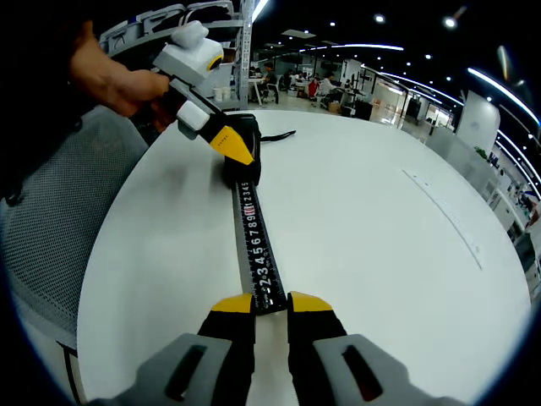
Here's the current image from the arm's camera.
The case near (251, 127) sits 8 inches from the camera.
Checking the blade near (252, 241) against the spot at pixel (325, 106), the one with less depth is the blade near (252, 241).
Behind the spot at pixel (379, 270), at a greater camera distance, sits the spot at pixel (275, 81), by 149 inches.
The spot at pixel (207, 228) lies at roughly 7 inches from the camera.
